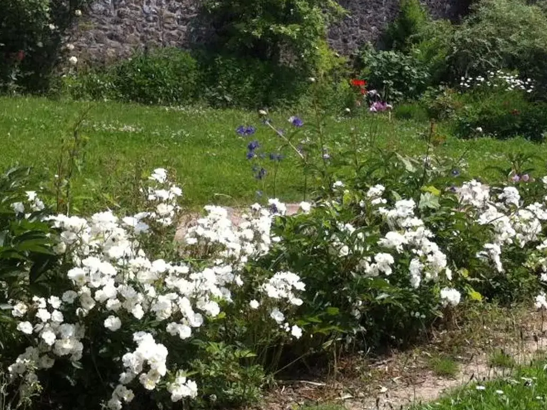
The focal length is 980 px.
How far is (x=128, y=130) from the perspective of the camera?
10087 millimetres

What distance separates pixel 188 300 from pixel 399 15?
14588 millimetres

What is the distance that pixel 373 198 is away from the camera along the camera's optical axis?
16.9ft

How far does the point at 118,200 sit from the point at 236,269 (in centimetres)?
99

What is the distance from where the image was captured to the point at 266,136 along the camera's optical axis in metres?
10.5

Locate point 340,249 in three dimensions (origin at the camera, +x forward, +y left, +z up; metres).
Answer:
(4.75, -0.32, -0.21)

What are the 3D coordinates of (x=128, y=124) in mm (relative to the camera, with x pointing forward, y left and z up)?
(10663, 1494, 860)

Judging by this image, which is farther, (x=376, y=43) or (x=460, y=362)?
(x=376, y=43)

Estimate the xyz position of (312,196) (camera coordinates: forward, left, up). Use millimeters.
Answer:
(5644, -228, 51)

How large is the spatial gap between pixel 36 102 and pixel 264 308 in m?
7.74

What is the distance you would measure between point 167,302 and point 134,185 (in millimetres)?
1334

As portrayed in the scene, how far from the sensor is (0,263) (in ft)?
12.6

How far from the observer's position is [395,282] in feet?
15.9

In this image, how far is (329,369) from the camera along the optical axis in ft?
15.0

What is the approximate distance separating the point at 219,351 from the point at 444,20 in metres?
14.8

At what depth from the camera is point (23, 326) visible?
12.1 feet

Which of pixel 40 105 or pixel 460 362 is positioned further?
pixel 40 105

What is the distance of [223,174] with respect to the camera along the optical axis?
843 cm

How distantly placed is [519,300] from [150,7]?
10195 millimetres

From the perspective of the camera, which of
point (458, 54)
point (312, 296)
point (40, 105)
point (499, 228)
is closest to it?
point (312, 296)

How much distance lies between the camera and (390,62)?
54.6ft

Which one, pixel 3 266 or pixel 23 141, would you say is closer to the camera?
pixel 3 266

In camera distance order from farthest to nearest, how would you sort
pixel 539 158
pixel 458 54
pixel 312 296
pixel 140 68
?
pixel 458 54 → pixel 140 68 → pixel 539 158 → pixel 312 296
